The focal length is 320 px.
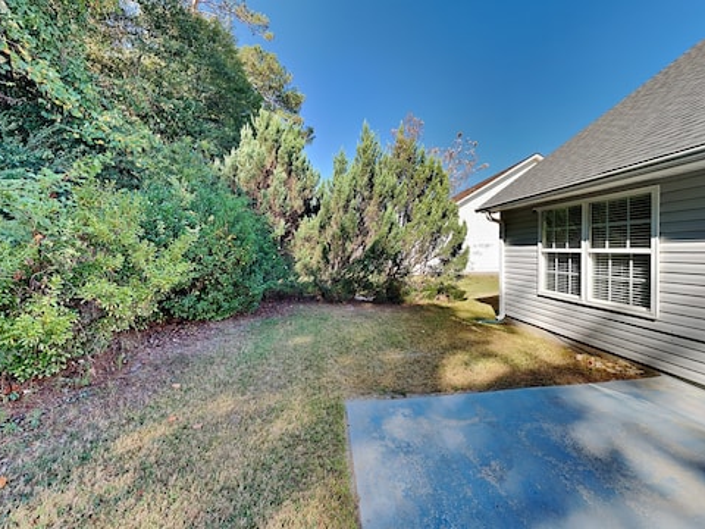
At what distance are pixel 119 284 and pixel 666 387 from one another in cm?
597

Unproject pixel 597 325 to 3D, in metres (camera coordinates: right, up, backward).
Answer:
(3.35, -0.83, -4.34)

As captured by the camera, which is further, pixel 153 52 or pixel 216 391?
pixel 153 52

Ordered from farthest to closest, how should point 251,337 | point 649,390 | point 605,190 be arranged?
point 251,337 → point 605,190 → point 649,390

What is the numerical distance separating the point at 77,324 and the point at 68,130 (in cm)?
307

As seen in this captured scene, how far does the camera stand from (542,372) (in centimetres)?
373

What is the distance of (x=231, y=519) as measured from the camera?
172 cm

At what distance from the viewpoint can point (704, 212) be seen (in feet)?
10.4

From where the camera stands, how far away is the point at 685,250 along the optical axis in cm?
334

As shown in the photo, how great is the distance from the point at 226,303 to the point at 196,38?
27.9ft

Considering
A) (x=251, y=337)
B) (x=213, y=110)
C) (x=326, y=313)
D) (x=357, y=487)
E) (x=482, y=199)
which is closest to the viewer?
(x=357, y=487)

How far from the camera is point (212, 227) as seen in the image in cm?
562

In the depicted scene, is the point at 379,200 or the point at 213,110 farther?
the point at 213,110

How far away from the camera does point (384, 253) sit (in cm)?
806

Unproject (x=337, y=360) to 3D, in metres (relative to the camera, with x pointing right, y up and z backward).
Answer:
(-0.19, -1.25, -4.13)

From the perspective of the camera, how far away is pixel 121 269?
3.63m

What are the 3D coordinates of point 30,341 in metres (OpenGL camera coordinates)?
(-2.59, -0.62, -2.59)

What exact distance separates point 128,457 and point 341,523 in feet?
5.25

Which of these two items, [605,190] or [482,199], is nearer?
[605,190]

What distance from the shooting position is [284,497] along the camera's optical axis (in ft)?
6.18

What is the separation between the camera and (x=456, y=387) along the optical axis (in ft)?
10.9

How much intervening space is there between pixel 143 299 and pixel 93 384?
37.7 inches

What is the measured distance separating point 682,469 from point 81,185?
5619 mm
